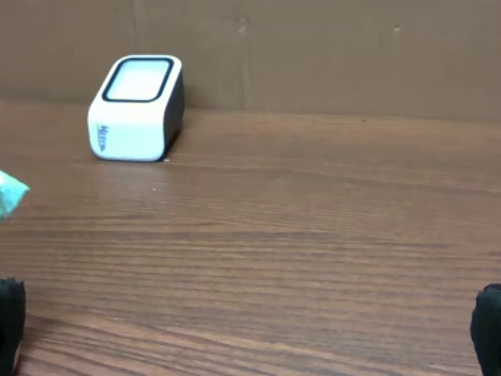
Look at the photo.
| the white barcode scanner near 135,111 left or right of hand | left |
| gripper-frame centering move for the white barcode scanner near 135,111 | 126 mm left and 119 mm down |
